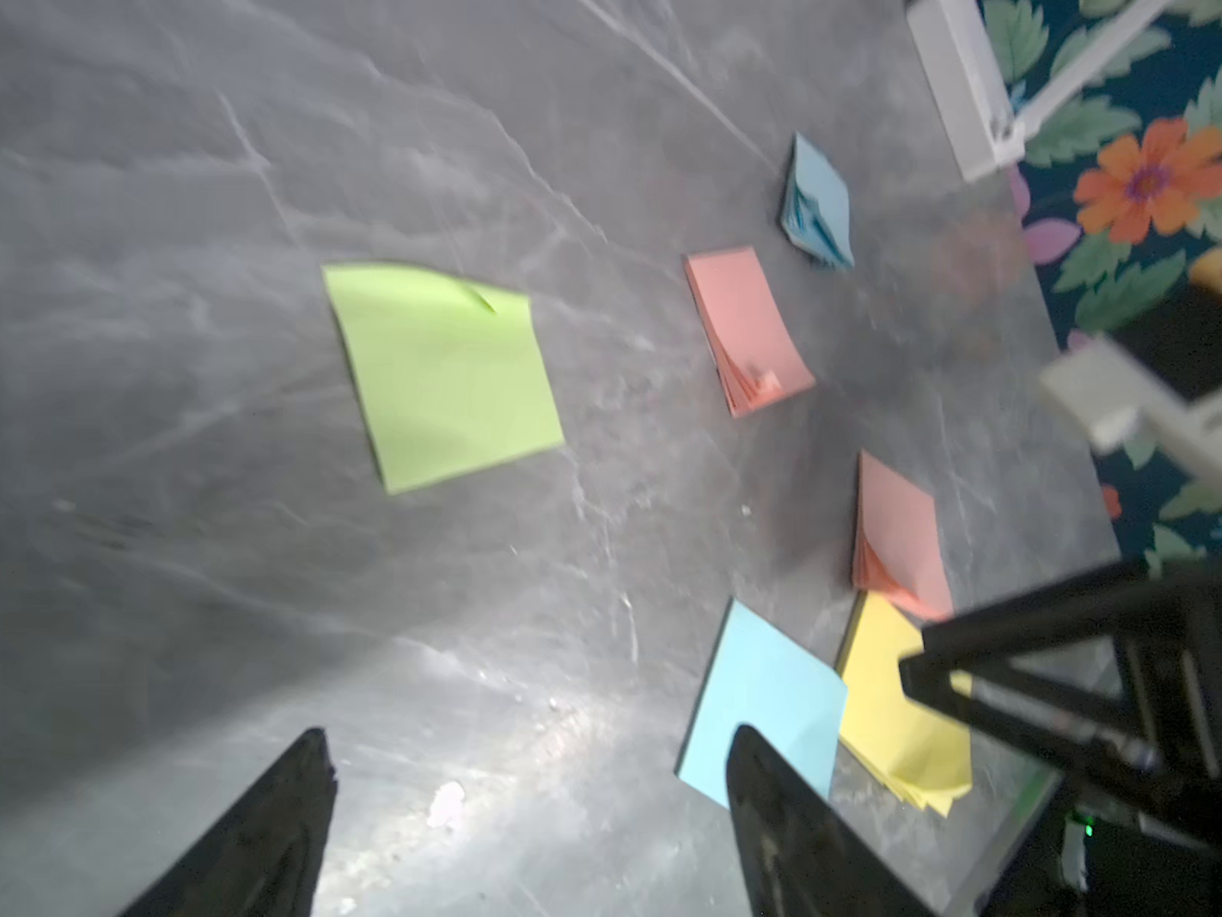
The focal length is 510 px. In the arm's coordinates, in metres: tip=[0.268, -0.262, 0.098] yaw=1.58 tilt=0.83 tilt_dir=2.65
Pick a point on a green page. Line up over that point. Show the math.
Green page: pixel (460, 412)
Going straight down, the gripper lands at: (420, 683)
Offset right in the picture ≈ 0.009 m
Offset up in the picture ≈ 0.088 m
Picture right, in the arm's axes = (cos(yaw), sin(yaw)) = (cos(1.58), sin(1.58)) = (-0.009, 1.000)
Picture up, in the arm's axes = (-sin(yaw), cos(yaw)) = (-1.000, -0.009)
Move = offset right × picture right + offset up × picture up = 0.009 × (-0.009, 1.000) + 0.088 × (-1.000, -0.009) = (-0.088, 0.008) m
New position = tip + move = (0.268, -0.262) + (-0.088, 0.008) = (0.180, -0.254) m
Distance to move = √((-0.088)² + 0.008²) = 0.088 m
Lined up to begin with (within 0.02 m)? 0.088 ≥ 0.02, so no
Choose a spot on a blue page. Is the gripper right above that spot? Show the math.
Blue page: pixel (771, 689)
Going straight down, the gripper lands at: (420, 683)
Offset right in the picture ≈ 0.166 m
Offset up in the picture ≈ -0.015 m
Picture right, in the arm's axes = (cos(yaw), sin(yaw)) = (cos(1.58), sin(1.58)) = (-0.009, 1.000)
Picture up, in the arm's axes = (-sin(yaw), cos(yaw)) = (-1.000, -0.009)
Move = offset right × picture right + offset up × picture up = 0.166 × (-0.009, 1.000) + (-0.015) × (-1.000, -0.009) = (0.014, 0.166) m
New position = tip + move = (0.268, -0.262) + (0.014, 0.166) = (0.282, -0.096) m
Distance to move = √(0.014² + 0.166²) = 0.167 m
Lined up (within 0.02 m)? 0.167 ≥ 0.02, so no
